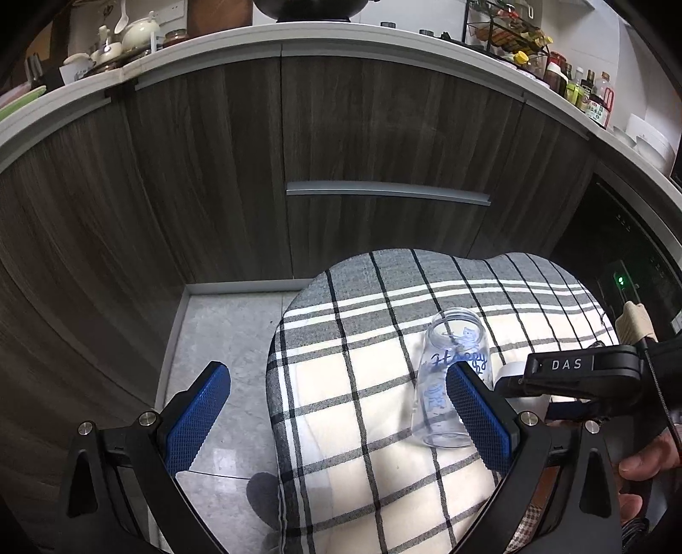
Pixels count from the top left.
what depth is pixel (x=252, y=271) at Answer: Roughly 80.1 centimetres from the viewpoint.
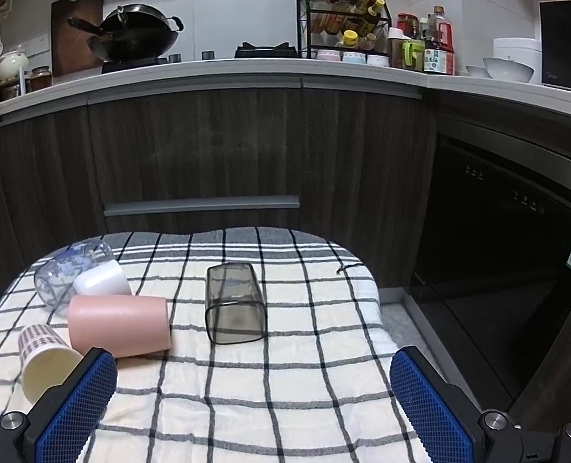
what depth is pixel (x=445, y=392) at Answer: Roughly 7.7 centimetres from the viewpoint.
